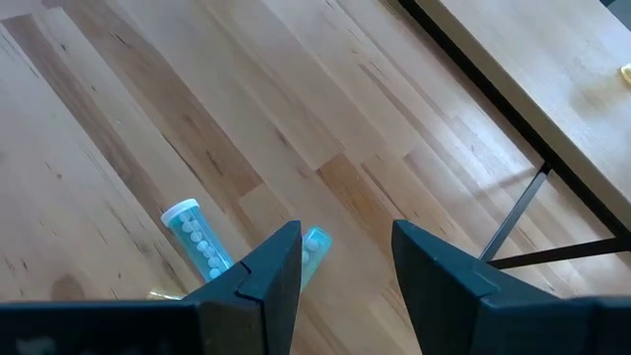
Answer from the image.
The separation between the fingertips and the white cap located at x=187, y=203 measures 0.161 m.
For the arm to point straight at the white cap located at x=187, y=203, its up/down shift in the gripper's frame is 0.042 m down.
